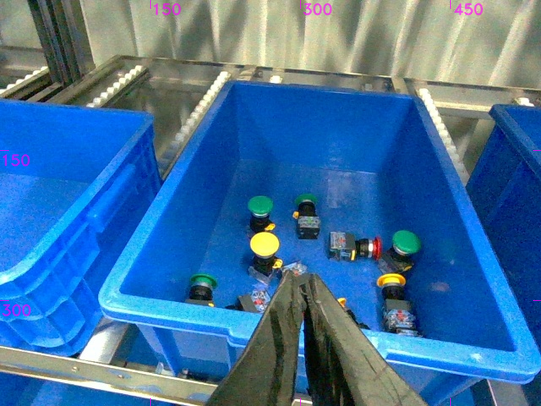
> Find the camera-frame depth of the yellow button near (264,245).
~449mm.
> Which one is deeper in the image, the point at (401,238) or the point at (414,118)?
The point at (414,118).
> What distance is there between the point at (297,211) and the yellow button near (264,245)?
~174mm.
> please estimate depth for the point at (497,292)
~293mm.
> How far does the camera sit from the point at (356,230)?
~575mm.
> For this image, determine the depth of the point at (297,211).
~608mm.
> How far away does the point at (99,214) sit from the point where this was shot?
~379mm.
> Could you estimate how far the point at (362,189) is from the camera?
~660mm.
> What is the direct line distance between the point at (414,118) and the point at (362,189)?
~163mm.
